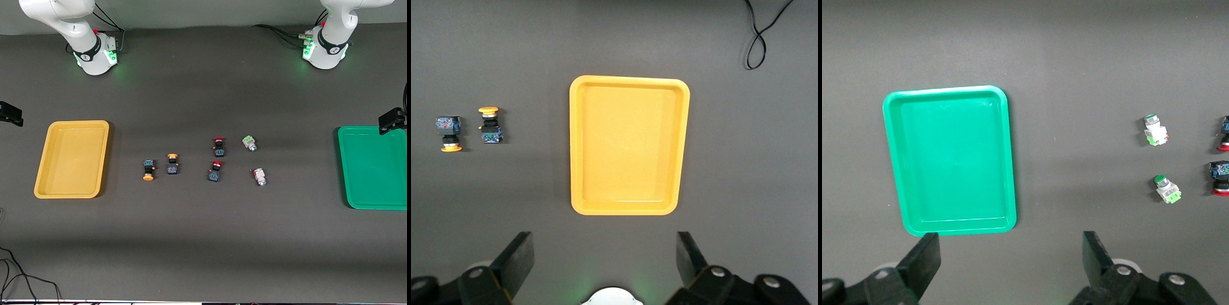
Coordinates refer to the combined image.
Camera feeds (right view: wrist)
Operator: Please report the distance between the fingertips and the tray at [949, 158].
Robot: Roughly 43.7 centimeters
